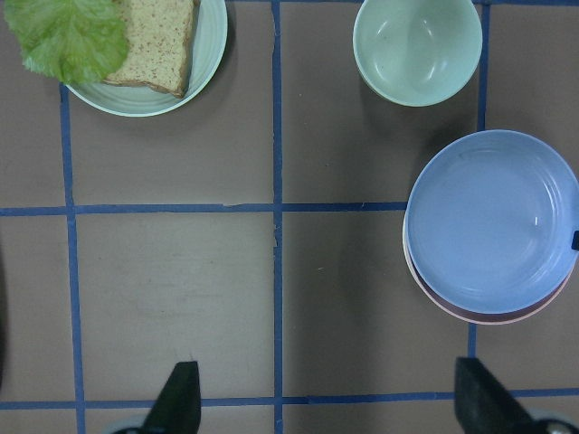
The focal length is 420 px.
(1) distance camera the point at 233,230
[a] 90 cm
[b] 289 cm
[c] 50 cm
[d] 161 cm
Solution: [c] 50 cm
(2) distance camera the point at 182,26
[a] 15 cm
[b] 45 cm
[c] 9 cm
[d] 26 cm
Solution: [b] 45 cm
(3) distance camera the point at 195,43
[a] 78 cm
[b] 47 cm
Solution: [b] 47 cm
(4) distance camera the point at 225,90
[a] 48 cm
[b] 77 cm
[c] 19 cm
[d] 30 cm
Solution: [a] 48 cm
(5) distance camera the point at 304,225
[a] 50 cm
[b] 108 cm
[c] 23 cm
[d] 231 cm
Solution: [a] 50 cm
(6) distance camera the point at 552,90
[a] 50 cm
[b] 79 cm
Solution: [a] 50 cm
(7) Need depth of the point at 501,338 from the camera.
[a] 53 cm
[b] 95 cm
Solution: [a] 53 cm
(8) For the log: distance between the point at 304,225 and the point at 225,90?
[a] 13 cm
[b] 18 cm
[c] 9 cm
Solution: [b] 18 cm
